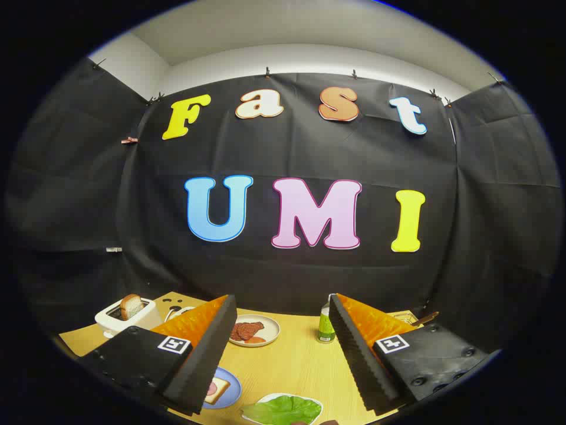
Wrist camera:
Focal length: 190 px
Prompt: What depth would a depth sensor at the camera report for the small green bottle located at (325, 324)? Spell it out.
Response: forty-five centimetres

Prompt: please estimate depth for the spot at pixel (168, 93)
Spell it out.
Response: ninety-two centimetres

Prompt: Is the spot at pixel (196, 332) more in the foreground than the spot at pixel (153, 140)? Reply YES or NO.
Response: YES

Prompt: Looking at this photo, what's the depth of the spot at pixel (171, 281)? Spell it out.
Response: eighty-one centimetres

Prompt: Checking: how far is the spot at pixel (171, 281) from the small green bottle located at (325, 324)? Spell it out.
Response: seventy-eight centimetres

